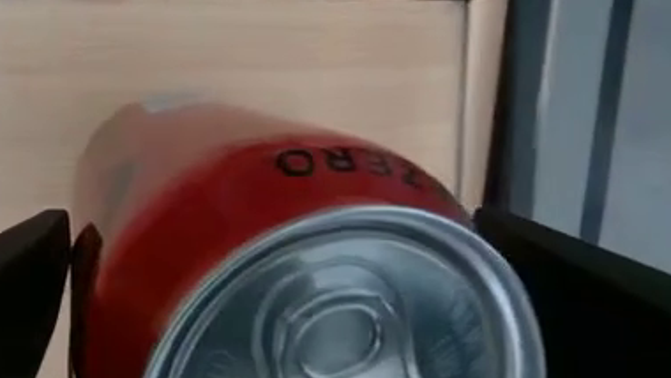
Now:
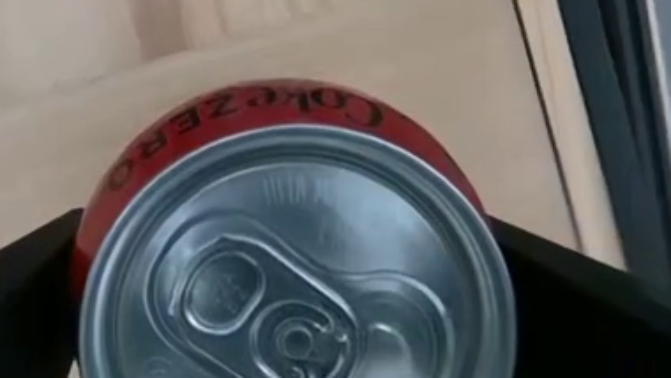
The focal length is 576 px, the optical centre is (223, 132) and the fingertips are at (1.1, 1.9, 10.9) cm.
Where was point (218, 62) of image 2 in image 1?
[168, 19]
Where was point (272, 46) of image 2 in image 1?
[228, 19]
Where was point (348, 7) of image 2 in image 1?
[312, 4]
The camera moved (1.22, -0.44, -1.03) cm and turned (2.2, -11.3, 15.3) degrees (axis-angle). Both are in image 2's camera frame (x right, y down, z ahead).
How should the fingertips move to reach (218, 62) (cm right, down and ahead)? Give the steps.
In image 1: (168, 19)
Lens distortion: small
Corrected for the turn = (168, 19) rotated by (-2.2, 11.3, -15.3) degrees = (256, 45)
Disparity in x = 256 − 218 = 38 px
Pixels from centre = 256 − 223 = 33 px
Depth = (focal length × move right − pixels from centre × move ahead) ÷ disparity = (576 × 1.22 − 33 × (-1.03)) ÷ 38 = (702.72 − (-33.99)) ÷ 38 = 736.71 ÷ 38 = 19.4 cm
Right of the camera = (x − centre x) × depth ÷ focal length = (218 − 223) × 19.4 ÷ 576 = -0.2 cm
Down from the camera = (y − centre y) × depth ÷ focal length = (62 − 132) × 19.4 ÷ 576 = -2.4 cm
Offset = (right, down, depth) − fingertips = (-0.2, -2.4, 19.4) − (1.1, 1.9, 10.9) = (-1.3, -4.3, 8.5) cm
Would closing now pinch that exact spot? no
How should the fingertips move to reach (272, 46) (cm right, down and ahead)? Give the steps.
In image 1: (228, 19)
Lens distortion: small
Corrected for the turn = (228, 19) rotated by (-2.2, 11.3, -15.3) degrees = (314, 27)
Disparity in x = 314 − 272 = 42 px
Pixels from centre = 314 − 223 = 91 px
Depth = (focal length × move right − pixels from centre × move ahead) ÷ disparity = (576 × 1.22 − 91 × (-1.03)) ÷ 42 = (702.72 − (-93.73)) ÷ 42 = 796.45 ÷ 42 = 19.0 cm
Right of the camera = (x − centre x) × depth ÷ focal length = (272 − 223) × 19.0 ÷ 576 = 1.6 cm
Down from the camera = (y − centre y) × depth ÷ focal length = (46 − 132) × 19.0 ÷ 576 = -2.8 cm
Offset = (right, down, depth) − fingertips = (1.6, -2.8, 19.0) − (1.1, 1.9, 10.9) = (0.5, -4.7, 8.1) cm
Would closing now pinch that exact spot? no
